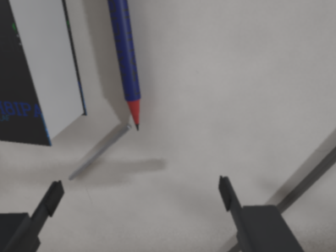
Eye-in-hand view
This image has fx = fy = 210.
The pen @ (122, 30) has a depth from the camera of nine centimetres.
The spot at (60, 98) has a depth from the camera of eleven centimetres.
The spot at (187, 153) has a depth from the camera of thirteen centimetres.
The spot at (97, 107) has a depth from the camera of thirteen centimetres.
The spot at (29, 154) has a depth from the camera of sixteen centimetres.
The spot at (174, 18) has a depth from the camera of ten centimetres.
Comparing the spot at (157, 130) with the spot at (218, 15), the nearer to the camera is the spot at (218, 15).
